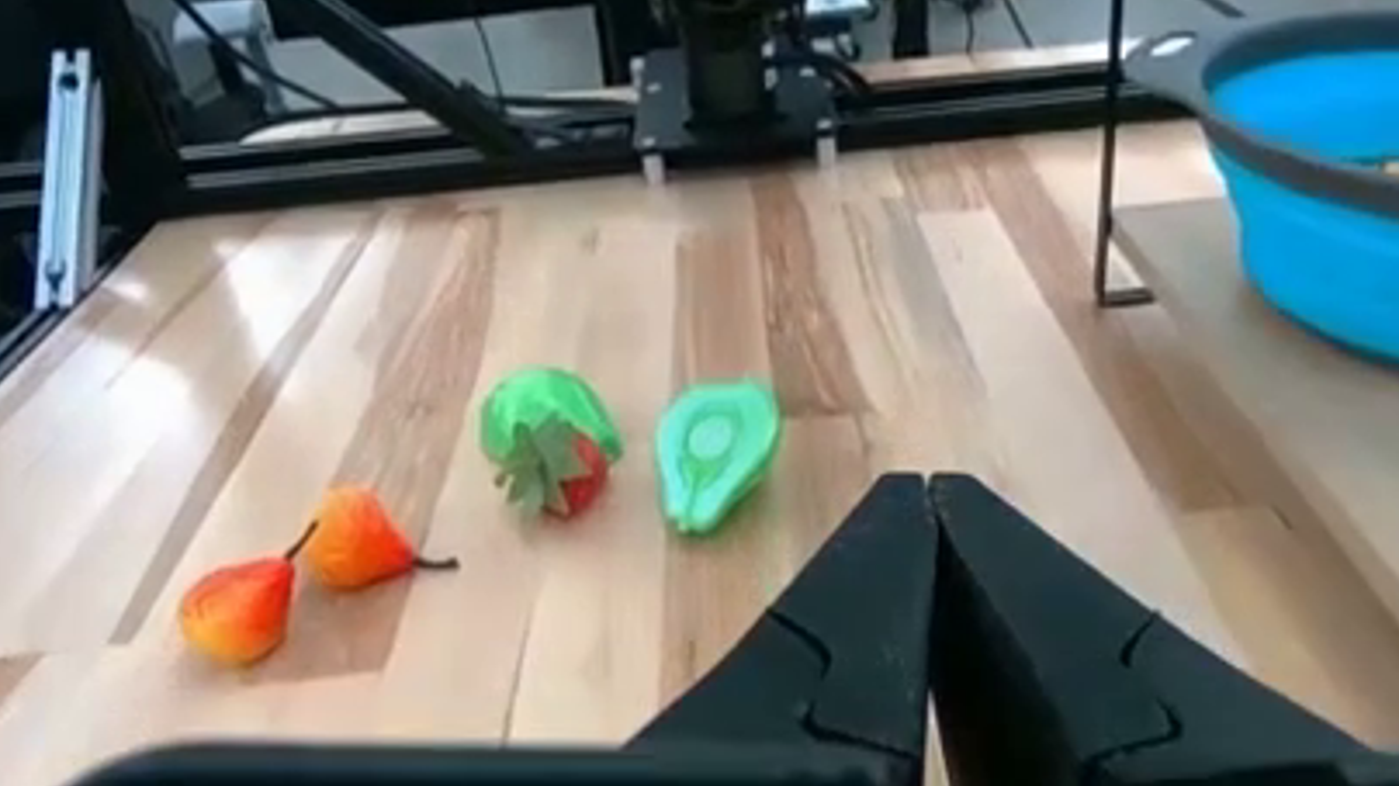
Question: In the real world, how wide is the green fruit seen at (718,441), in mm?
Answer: roughly 44 mm

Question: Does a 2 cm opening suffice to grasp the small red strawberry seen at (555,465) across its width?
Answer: no

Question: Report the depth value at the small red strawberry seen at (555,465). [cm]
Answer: roughly 40.5 cm

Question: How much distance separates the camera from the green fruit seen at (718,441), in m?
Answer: roughly 0.413 m

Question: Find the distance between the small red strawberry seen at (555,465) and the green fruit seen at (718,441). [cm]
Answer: roughly 5.9 cm

